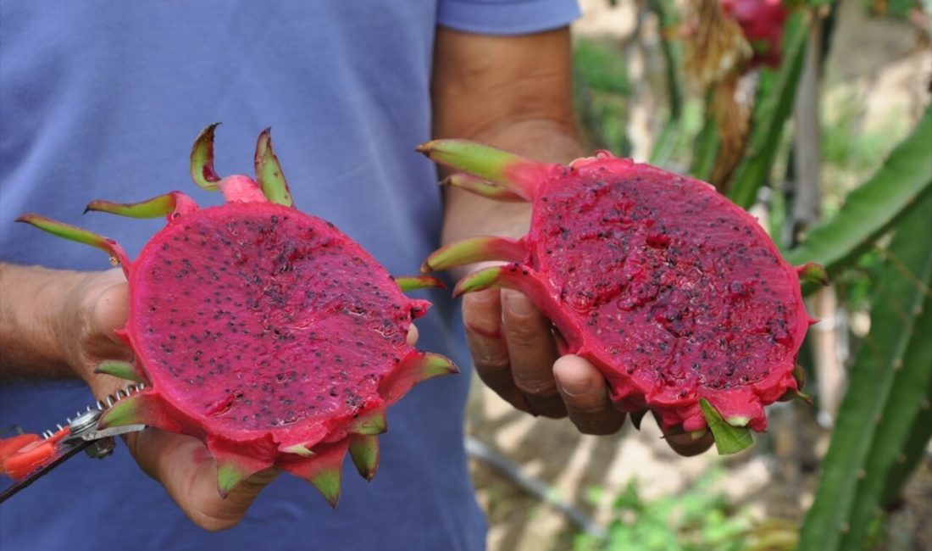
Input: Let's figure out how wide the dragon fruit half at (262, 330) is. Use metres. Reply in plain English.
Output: Looks like 0.080 m.
